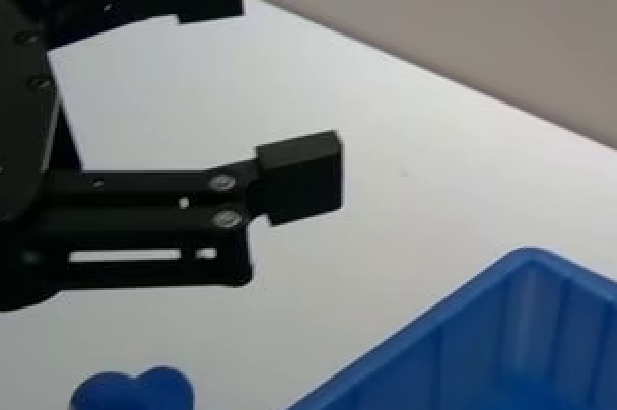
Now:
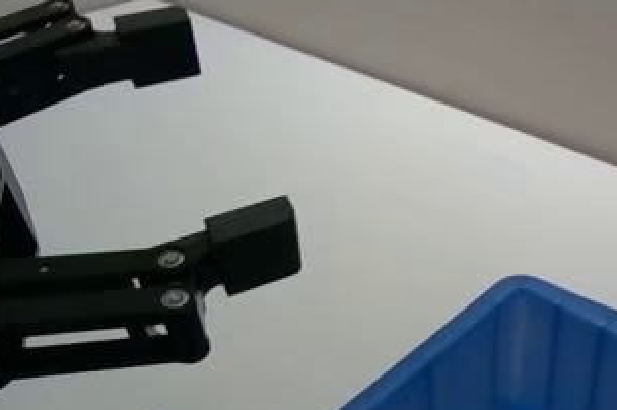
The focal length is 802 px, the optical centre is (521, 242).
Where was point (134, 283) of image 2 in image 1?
[183, 203]
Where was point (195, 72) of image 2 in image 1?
[238, 12]
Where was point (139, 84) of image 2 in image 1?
[183, 20]
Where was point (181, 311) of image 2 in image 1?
[231, 233]
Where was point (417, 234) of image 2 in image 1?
[423, 205]
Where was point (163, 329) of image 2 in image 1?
[210, 252]
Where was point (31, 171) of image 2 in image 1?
hidden
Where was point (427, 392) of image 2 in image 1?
[436, 354]
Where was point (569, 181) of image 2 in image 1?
[576, 163]
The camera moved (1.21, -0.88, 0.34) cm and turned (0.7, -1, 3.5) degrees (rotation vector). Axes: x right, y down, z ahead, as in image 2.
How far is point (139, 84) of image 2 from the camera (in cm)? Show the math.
Match in image 1: (183, 20)
Lens distortion: small
Without the rotation = (183, 20) rotated by (-0.7, 1, -3.5) degrees = (188, 52)
Disparity in x = 188 − 139 = 49 px
Pixels from centre = 188 − 521 = -333 px
Depth = (focal length × move right − pixels from centre × move ahead) ÷ disparity = (802 × 1.21 − (-333) × 0.34) ÷ 49 = (970.42 − (-113.22)) ÷ 49 = 1083.64 ÷ 49 = 22.1 cm
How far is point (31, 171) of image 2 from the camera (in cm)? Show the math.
Match in image 1: hidden, so can't triangulate
Depth by eye ≈ 55.9 cm
